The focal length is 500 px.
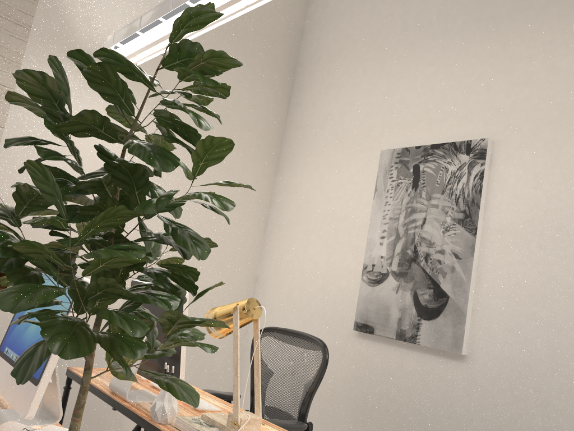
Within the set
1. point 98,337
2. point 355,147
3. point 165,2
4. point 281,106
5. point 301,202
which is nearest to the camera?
point 98,337

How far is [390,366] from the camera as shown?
9.59 ft

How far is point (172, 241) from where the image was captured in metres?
0.85

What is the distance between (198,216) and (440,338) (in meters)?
1.86

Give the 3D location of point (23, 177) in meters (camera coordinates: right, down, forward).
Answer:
(-1.49, -0.26, 2.82)

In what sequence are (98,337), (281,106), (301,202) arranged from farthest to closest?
(281,106), (301,202), (98,337)

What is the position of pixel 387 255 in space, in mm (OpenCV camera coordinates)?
(619, 199, 3057)

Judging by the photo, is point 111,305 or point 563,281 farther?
point 111,305

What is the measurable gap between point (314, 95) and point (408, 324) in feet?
6.63

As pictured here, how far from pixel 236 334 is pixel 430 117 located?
2.01 meters

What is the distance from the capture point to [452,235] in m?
2.77

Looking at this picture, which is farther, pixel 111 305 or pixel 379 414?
pixel 111 305

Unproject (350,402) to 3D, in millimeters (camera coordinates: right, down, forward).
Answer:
(389, 1104, 3069)

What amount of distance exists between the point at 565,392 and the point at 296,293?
1829 mm

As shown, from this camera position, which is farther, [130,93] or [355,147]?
[355,147]

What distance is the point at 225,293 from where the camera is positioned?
377 centimetres

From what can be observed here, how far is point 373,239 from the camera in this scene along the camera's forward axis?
125 inches

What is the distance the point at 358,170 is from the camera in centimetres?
346

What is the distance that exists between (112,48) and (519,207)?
2.39m

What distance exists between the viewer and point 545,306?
7.83 feet

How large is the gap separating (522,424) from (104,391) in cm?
192

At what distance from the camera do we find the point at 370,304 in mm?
3065

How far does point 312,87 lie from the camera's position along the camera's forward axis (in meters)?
4.02
